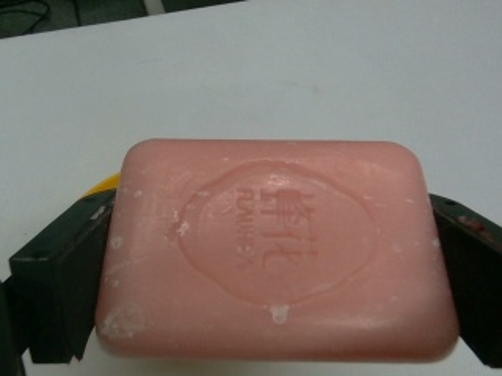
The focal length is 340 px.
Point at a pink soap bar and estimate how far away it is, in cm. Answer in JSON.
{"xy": [273, 260], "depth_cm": 7.1}
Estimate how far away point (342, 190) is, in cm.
7.7
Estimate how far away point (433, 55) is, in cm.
28.6
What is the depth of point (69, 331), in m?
0.065
